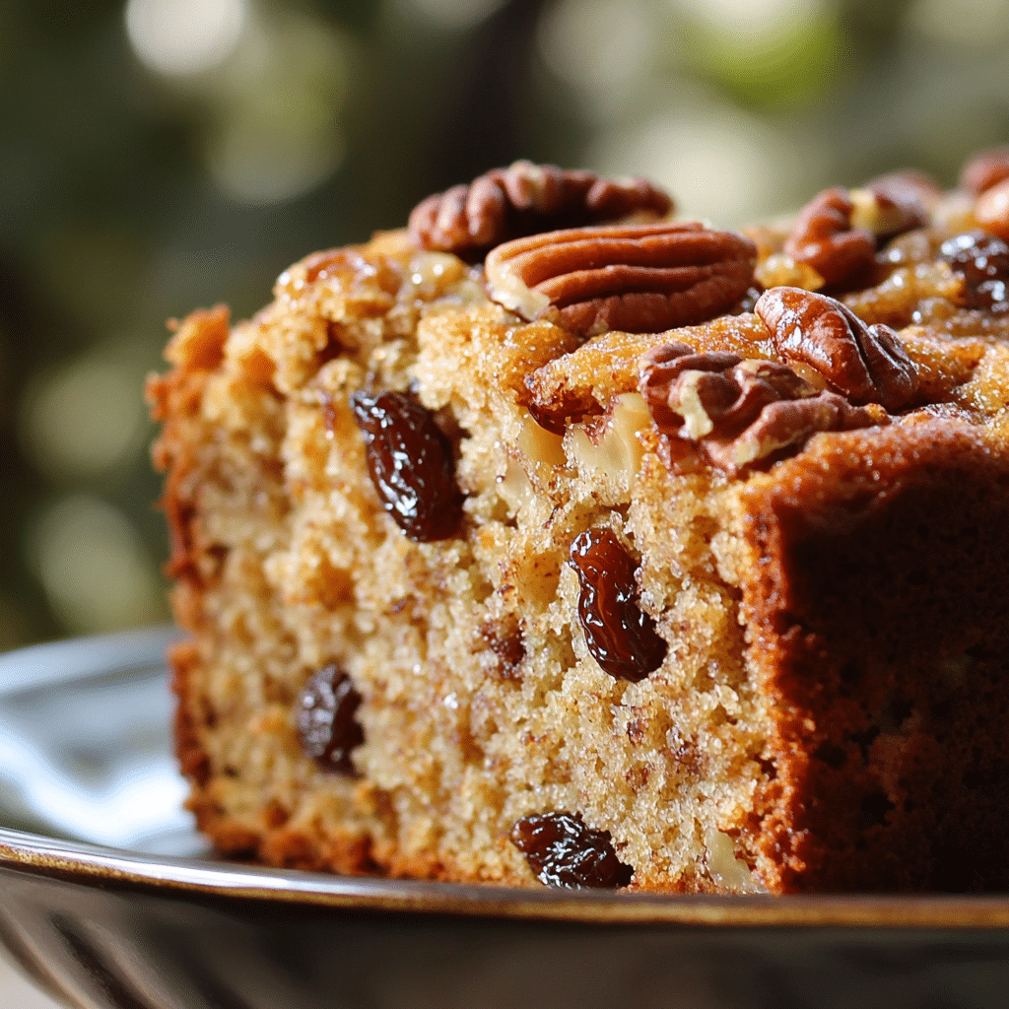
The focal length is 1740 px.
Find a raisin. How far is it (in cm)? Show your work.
Position in the image: (614, 607)
Edges: (587, 531), (638, 680)
Size in pixels = sqrt((638 - 587)^2 + (680 - 531)^2) = 157 px
True size: about 1.6 cm
Depth = focal length * true size / size in pixels = 1740 * 1.6 / 157 = 17.7 cm
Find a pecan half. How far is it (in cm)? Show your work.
Position in the image: (623, 276)
Edges: (488, 282), (752, 271)
Size in pixels = sqrt((752 - 488)^2 + (282 - 271)^2) = 264 px
True size: about 2.9 cm
Depth = focal length * true size / size in pixels = 1740 * 2.9 / 264 = 19.1 cm
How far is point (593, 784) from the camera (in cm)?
18.5
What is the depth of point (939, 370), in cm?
18.0
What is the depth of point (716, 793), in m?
0.172
